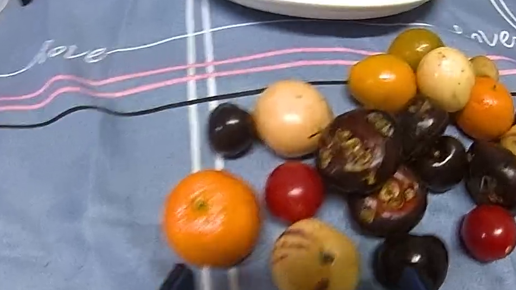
Query: If the orange at pixel <211, 218> were nudged slightly leftward in the image, would it get farther sideways from the tan streaked fruit at pixel <314, 264>?
Result: yes
Query: If the image were rotated 90 degrees clockwise, would the tan streaked fruit at pixel <314, 264> be below or above the orange at pixel <211, 218>?
Result: below
